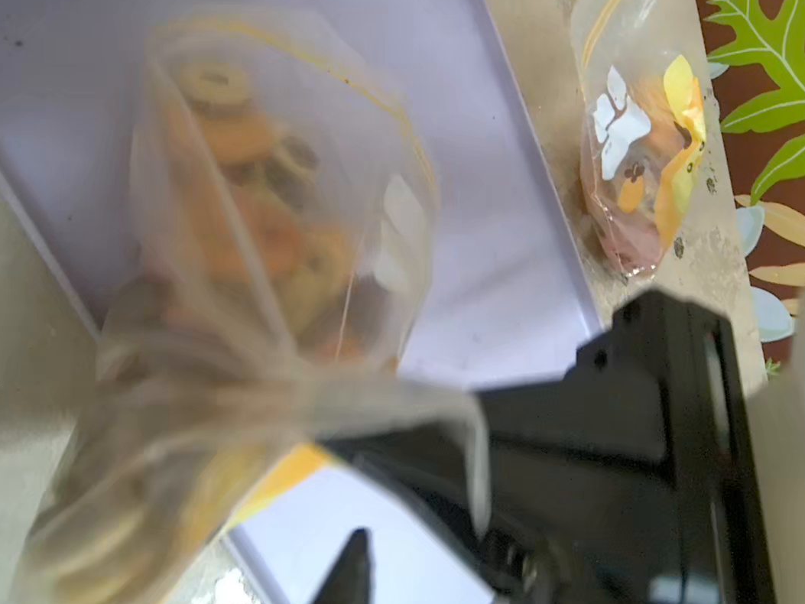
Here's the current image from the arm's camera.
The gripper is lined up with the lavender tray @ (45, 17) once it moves 0.16 metres to the left and 0.08 metres up.
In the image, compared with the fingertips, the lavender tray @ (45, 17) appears higher.
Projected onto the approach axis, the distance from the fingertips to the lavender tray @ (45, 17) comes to 0.15 metres.
